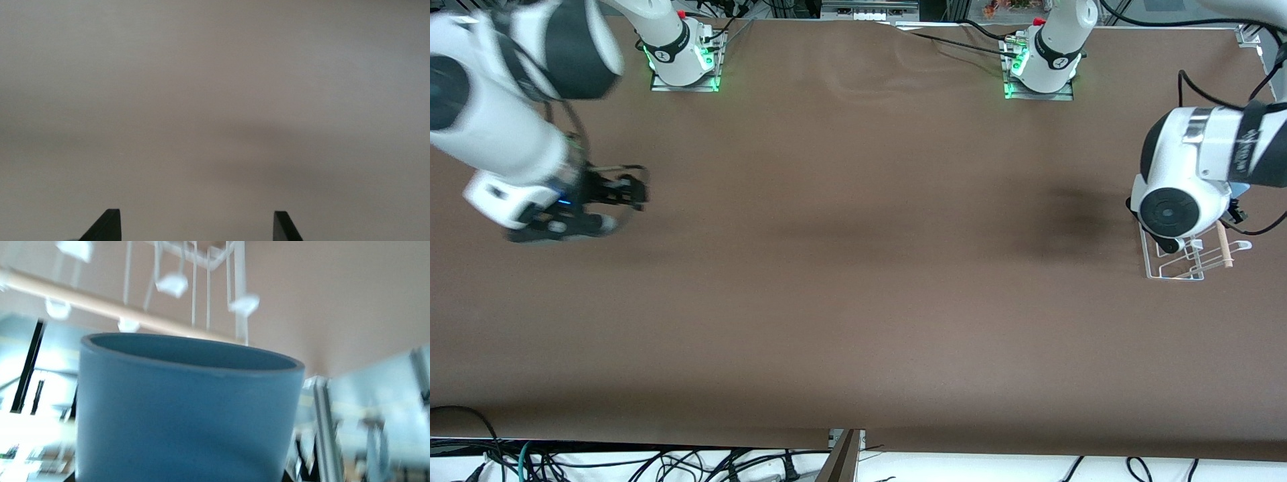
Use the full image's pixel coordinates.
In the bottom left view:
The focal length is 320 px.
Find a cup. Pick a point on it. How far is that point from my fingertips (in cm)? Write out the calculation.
Where the fingertips would meet: pixel (184, 457), depth ≈ 16.4 cm
Cup: pixel (186, 436), depth ≈ 7.8 cm
Ahead = object depth - fingertip depth = 7.8 - 16.4 = -8.6 cm
Right of the fingertips ≈ 0.6 cm
Down from the fingertips ≈ -3.8 cm
Total distance = √(ahead² + right² + down²) = √((-8.6)² + 0.6² + (-3.8)²) = 9.4 cm
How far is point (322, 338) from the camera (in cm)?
68.5
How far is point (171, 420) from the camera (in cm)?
7.7
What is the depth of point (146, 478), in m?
0.080
